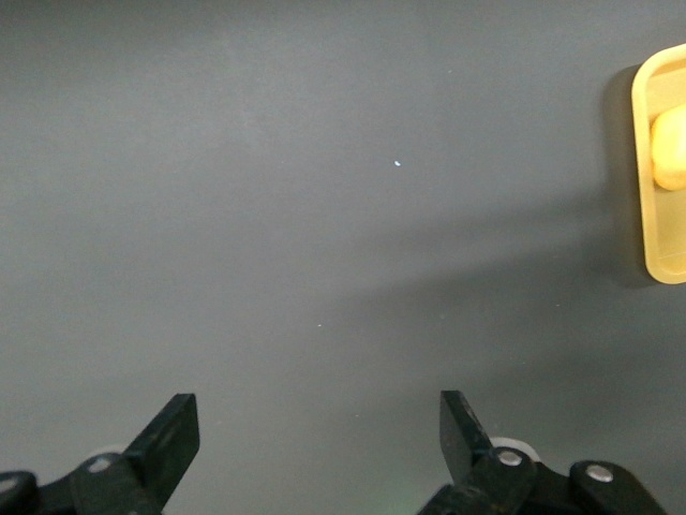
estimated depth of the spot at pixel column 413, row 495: 61 centimetres
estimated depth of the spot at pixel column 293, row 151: 49 centimetres
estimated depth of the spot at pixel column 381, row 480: 60 centimetres
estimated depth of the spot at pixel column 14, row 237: 52 centimetres
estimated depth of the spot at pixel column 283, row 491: 61 centimetres
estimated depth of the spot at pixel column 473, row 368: 56 centimetres
